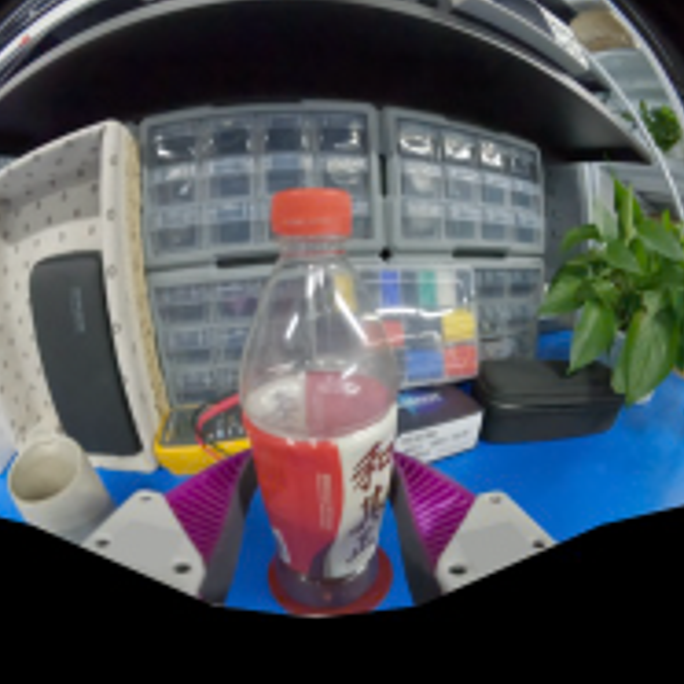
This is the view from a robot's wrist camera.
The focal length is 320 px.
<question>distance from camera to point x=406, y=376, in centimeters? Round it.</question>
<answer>33 centimeters</answer>
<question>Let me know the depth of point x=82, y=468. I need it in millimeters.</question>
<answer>129 millimeters</answer>
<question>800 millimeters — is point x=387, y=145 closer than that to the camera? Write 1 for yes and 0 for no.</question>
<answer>1</answer>
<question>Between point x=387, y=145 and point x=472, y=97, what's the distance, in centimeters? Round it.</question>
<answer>22 centimeters</answer>
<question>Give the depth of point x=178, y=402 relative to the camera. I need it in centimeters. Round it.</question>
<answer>34 centimeters</answer>
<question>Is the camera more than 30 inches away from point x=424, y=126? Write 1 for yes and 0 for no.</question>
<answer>0</answer>
